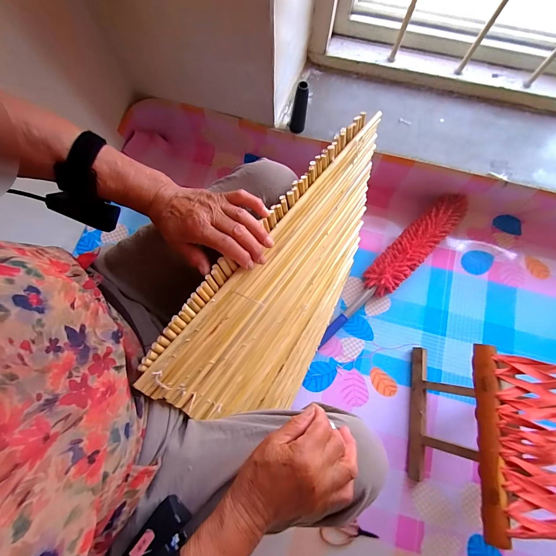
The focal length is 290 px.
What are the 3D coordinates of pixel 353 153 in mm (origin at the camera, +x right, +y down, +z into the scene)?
(108, -177, 414)

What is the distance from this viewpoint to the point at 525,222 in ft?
2.515

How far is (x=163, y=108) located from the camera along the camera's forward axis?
0.770 meters

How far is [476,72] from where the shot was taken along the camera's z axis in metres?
0.683

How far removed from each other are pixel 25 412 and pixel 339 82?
0.862 m

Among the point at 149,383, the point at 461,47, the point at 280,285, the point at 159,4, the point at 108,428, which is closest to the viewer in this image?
the point at 108,428

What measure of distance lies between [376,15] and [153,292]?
81.1 cm

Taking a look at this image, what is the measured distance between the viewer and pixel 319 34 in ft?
2.227

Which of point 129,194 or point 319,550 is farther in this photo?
point 319,550

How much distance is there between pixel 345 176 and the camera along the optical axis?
43.0cm

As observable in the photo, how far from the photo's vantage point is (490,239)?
78.7 centimetres

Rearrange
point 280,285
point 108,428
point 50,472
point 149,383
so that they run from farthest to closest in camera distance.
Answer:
1. point 280,285
2. point 149,383
3. point 108,428
4. point 50,472

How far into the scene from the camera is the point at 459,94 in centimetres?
71.1

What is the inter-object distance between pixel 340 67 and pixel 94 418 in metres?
0.873

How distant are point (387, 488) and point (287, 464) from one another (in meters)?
0.522

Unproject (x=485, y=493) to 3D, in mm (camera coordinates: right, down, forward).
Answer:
(310, 322, 436)

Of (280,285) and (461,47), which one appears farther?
(461,47)

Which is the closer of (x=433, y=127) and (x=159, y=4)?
(x=159, y=4)

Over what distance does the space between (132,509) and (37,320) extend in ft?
0.694

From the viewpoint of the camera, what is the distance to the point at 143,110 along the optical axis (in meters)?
0.773

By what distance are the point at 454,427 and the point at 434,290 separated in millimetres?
321

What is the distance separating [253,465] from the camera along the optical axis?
284 millimetres

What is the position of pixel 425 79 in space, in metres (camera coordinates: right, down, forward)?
(0.359, -0.485, 0.710)
